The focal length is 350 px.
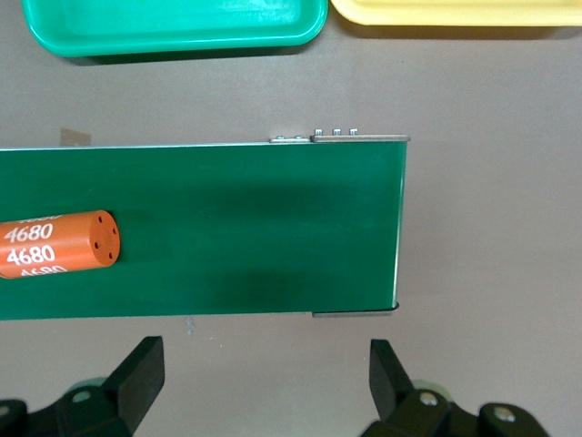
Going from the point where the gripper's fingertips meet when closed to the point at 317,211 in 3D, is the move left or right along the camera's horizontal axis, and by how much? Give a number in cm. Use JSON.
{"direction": "right", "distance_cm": 3.1}

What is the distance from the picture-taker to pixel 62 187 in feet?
0.926

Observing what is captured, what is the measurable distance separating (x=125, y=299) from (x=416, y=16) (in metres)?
0.349

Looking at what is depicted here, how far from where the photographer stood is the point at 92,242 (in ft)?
0.841

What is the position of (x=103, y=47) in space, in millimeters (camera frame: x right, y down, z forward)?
(-163, -147, 298)

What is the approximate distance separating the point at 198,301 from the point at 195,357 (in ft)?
0.439

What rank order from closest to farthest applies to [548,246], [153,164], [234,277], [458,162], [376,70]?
[153,164], [234,277], [376,70], [458,162], [548,246]

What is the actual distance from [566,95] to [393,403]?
1.221 ft

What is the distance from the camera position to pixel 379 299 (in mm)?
319

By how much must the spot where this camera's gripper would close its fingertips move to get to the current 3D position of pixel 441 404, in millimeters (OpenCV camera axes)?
(54, -6, -62)

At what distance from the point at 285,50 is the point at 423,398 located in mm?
308

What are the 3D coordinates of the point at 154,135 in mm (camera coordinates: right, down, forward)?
(-136, -83, 342)

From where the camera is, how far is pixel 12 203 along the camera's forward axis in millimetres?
284

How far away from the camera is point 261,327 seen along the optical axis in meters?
0.399

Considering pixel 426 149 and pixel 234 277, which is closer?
pixel 234 277

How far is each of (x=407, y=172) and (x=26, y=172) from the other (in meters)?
0.338

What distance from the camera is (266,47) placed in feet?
1.061

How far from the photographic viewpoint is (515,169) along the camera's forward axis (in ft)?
1.175

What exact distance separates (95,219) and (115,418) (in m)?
0.206

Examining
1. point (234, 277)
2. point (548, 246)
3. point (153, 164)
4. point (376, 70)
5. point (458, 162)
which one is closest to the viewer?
point (153, 164)

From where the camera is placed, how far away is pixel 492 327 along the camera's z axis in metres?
0.405

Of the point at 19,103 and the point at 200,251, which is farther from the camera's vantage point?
the point at 19,103

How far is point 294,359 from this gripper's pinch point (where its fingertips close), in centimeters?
26.7

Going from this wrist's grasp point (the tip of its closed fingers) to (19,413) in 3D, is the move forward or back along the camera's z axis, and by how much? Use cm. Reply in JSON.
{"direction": "back", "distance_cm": 6.6}

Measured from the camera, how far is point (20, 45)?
0.318m

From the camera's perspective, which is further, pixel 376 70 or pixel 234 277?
pixel 376 70

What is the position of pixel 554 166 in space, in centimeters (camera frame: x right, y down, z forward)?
(26.8, -5.5, 35.8)
